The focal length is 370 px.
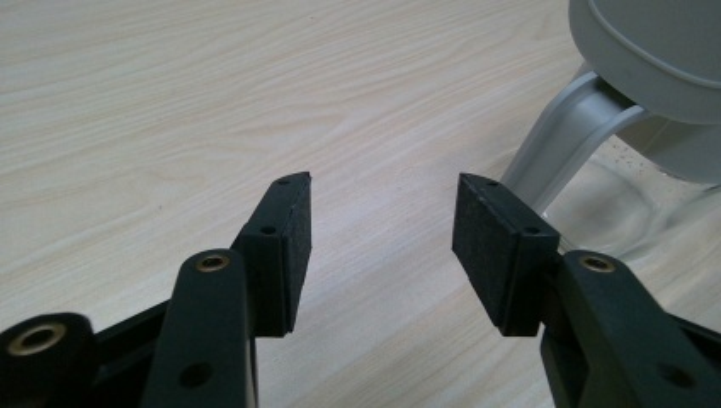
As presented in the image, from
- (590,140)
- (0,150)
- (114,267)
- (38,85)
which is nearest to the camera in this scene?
(590,140)

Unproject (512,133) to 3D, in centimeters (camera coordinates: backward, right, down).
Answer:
(-24.3, 10.0, -4.7)

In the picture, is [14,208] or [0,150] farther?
[0,150]

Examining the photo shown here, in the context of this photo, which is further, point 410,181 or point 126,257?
point 410,181

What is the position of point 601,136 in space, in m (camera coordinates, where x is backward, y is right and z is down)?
(-0.124, 0.081, -0.023)

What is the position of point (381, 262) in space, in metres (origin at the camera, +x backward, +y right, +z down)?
(-0.180, 0.010, 0.028)

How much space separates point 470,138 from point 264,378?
180 millimetres

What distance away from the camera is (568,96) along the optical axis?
131mm

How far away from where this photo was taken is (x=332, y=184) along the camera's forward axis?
0.681 feet

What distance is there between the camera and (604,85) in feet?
0.42

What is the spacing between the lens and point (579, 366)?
66mm

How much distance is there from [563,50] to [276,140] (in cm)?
25.7

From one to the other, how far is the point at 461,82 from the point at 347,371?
21.7 cm

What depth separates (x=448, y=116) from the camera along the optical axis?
249mm

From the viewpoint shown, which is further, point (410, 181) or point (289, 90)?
point (289, 90)

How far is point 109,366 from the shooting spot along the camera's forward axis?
0.06 metres

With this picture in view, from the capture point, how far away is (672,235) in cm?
20.0

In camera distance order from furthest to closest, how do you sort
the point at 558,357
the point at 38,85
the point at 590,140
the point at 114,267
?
the point at 38,85, the point at 114,267, the point at 590,140, the point at 558,357

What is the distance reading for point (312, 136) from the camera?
0.753 feet

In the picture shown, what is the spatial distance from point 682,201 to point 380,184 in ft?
0.59

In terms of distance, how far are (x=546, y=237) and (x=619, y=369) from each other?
32 mm

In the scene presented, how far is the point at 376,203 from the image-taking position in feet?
0.66

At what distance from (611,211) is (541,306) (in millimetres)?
164
